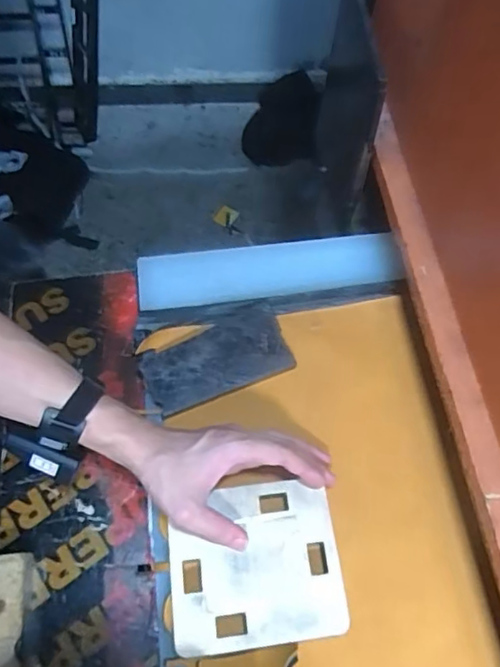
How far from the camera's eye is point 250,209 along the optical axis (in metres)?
1.839

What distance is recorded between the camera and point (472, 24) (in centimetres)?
44.8

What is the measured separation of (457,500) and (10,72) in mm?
1798

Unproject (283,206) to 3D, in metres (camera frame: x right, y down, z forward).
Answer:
(0.111, -0.425, 1.861)

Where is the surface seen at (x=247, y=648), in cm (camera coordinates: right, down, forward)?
(-0.3, 25.3, 48.2)

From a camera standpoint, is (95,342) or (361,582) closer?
(361,582)

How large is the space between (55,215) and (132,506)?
124.8cm

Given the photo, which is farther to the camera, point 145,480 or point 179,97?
point 179,97

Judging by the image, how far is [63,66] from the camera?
1.697 m

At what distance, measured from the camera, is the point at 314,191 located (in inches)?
73.98

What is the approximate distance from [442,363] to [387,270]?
17.5cm

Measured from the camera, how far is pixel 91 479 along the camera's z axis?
1.907 ft

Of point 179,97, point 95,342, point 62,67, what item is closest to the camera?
point 95,342

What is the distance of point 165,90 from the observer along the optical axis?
6.281ft

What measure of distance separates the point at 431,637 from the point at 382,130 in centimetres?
50.8

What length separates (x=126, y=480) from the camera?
0.584 m

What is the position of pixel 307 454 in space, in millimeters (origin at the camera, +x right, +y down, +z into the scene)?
(53, 111, 540)

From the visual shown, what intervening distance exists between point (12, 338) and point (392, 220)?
39.1 cm

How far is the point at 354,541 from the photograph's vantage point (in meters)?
0.544

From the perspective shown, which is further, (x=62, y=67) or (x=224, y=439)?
(x=62, y=67)

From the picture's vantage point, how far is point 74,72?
1710 millimetres

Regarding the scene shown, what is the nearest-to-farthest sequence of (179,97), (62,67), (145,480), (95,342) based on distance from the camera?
1. (145,480)
2. (95,342)
3. (62,67)
4. (179,97)

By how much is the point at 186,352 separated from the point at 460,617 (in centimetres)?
35.2
